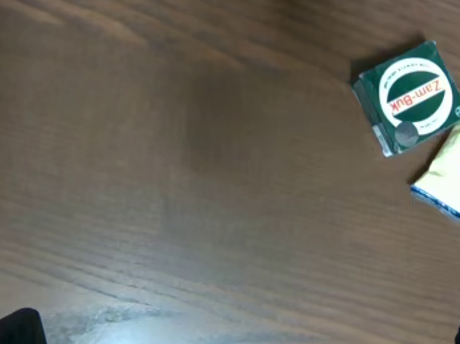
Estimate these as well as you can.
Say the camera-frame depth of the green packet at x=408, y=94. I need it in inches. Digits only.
12.0
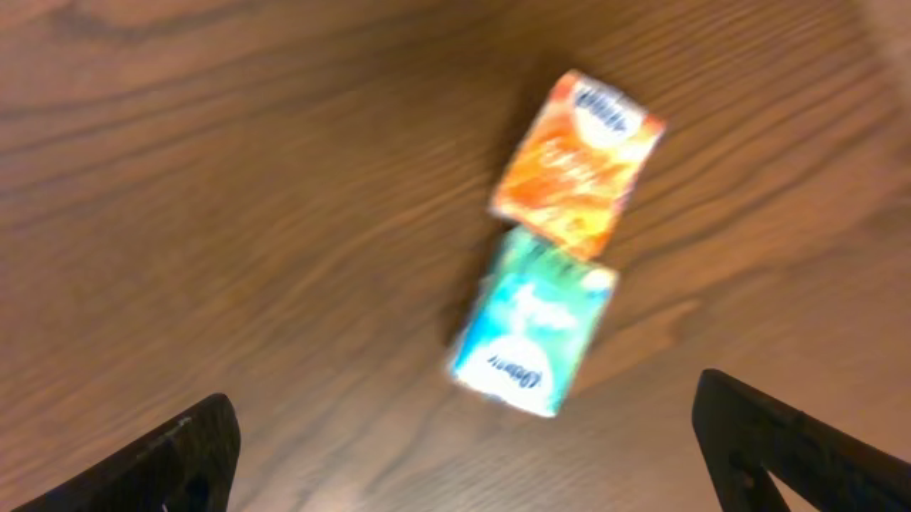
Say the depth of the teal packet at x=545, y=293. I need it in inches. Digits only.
8.2
